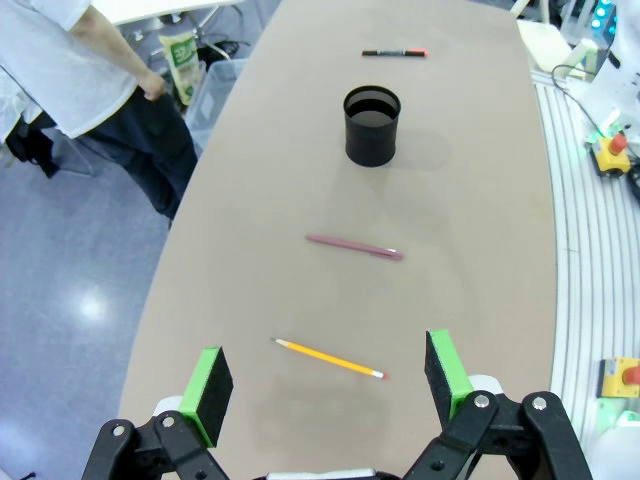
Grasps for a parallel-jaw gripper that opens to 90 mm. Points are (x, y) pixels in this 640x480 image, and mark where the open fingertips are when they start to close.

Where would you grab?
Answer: [[341, 132], [401, 135]]

